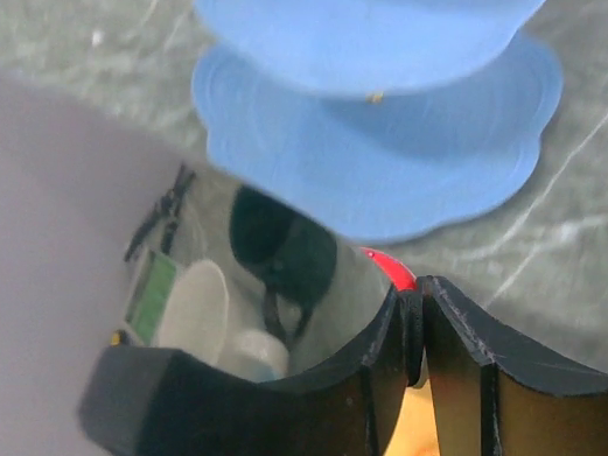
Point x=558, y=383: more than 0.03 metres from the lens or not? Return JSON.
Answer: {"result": true}
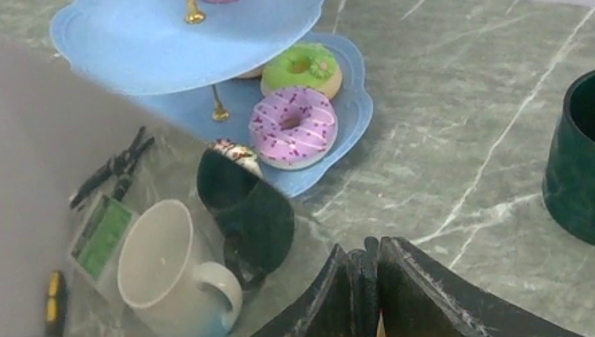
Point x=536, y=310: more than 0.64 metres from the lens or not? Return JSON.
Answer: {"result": false}
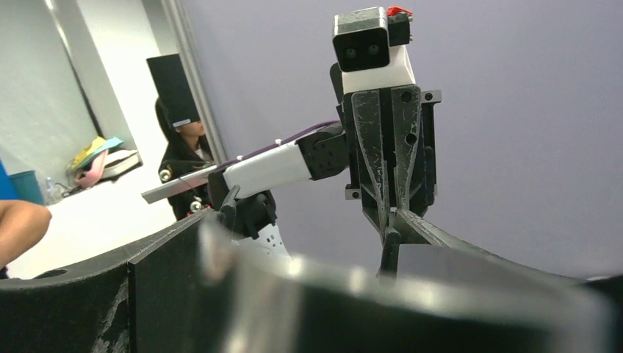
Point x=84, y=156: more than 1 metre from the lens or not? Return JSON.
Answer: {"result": true}
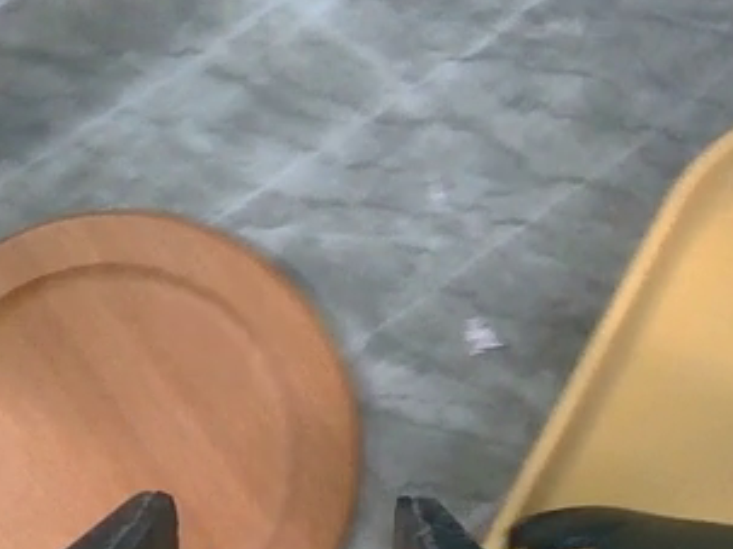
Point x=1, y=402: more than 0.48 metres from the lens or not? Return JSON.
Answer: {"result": false}
